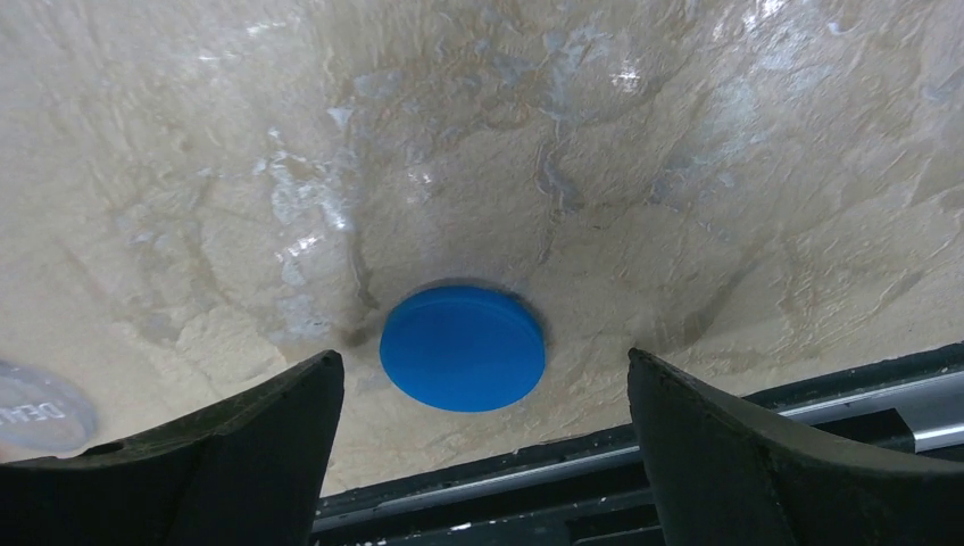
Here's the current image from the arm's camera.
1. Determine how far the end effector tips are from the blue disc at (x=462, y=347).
9 mm
